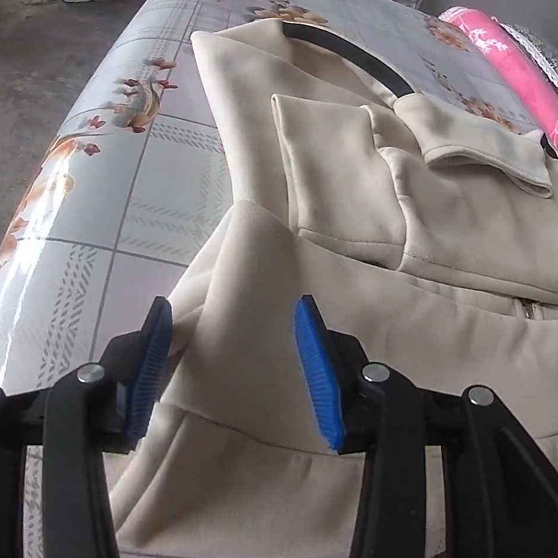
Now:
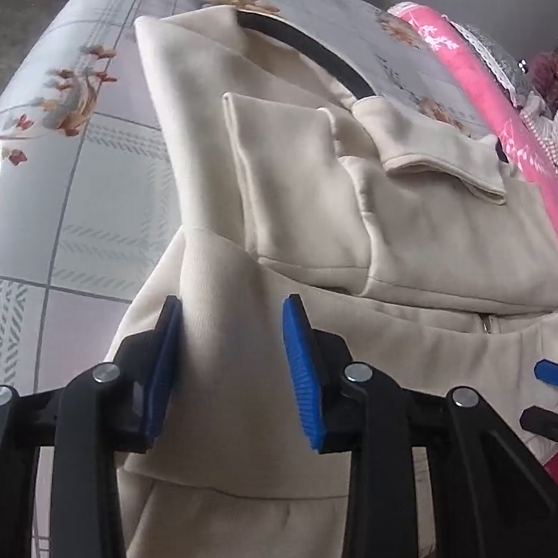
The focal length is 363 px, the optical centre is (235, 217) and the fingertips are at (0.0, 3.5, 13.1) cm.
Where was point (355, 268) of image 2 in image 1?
[391, 244]
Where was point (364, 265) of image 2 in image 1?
[400, 241]
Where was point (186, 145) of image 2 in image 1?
[237, 137]
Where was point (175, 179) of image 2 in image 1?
[228, 166]
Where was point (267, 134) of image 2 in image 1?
[310, 128]
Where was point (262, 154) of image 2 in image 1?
[306, 145]
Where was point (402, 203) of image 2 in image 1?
[441, 191]
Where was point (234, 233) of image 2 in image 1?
[278, 210]
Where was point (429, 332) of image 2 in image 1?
[465, 310]
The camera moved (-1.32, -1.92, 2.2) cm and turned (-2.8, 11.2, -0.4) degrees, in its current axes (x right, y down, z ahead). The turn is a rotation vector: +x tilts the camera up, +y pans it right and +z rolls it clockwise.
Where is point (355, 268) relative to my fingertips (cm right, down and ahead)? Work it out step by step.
In image 1: (391, 244)
Lens distortion: too large to triangulate
Depth by eye ≈ 16.7 cm
Right of the camera ≈ 5.8 cm
Down from the camera ≈ 2.5 cm
From the fingertips = (right, down, depth) - fingertips = (5.8, 2.5, 16.7) - (0.0, 3.5, 13.1) = (5.8, -1.0, 3.6) cm
Would the fingertips close on that exact spot? no
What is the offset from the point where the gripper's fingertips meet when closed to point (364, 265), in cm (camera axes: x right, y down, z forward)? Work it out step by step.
In image 1: (400, 241)
Lens distortion: too large to triangulate
Depth by eye ≈ 17.0 cm
Right of the camera ≈ 6.4 cm
Down from the camera ≈ 2.3 cm
From the fingertips = (right, down, depth) - fingertips = (6.4, 2.3, 17.0) - (0.0, 3.5, 13.1) = (6.4, -1.2, 3.9) cm
Would the fingertips close on that exact spot? no
